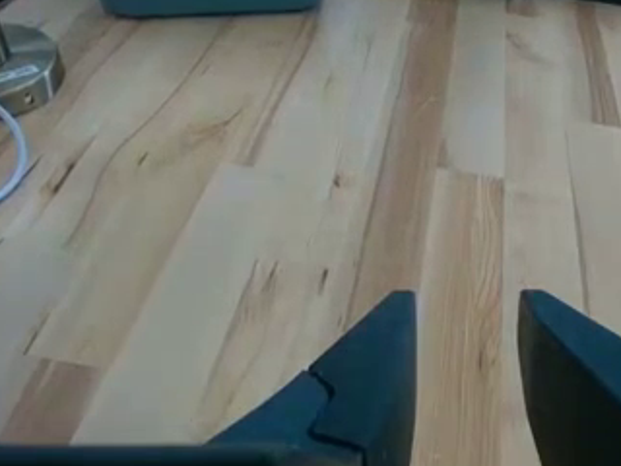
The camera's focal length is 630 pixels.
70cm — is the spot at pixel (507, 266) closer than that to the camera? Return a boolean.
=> True
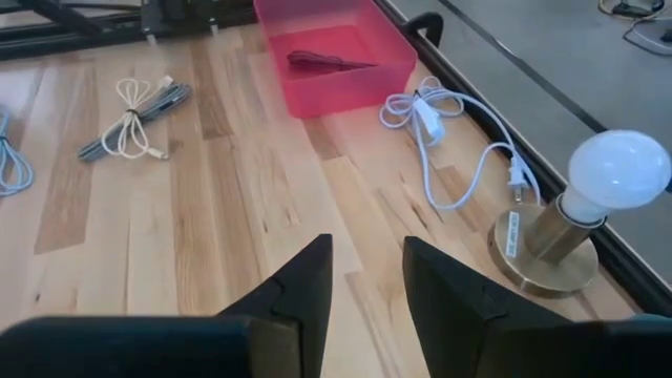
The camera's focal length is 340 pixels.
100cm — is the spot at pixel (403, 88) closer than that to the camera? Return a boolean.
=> True
